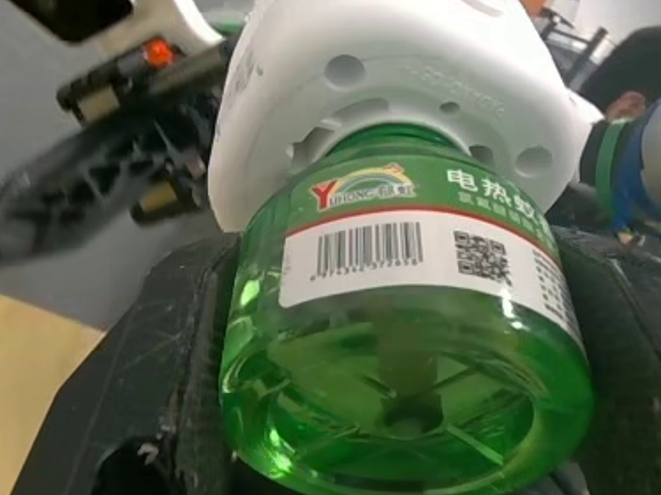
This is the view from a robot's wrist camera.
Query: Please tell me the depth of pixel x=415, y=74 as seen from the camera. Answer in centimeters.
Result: 9.9
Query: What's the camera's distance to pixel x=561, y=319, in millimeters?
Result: 71
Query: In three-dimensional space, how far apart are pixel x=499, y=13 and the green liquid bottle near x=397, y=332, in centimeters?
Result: 6.6
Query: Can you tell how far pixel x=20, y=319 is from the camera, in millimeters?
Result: 472
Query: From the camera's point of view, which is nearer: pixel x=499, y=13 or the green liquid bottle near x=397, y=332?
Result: green liquid bottle near x=397, y=332
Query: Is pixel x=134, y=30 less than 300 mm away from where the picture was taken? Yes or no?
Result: yes
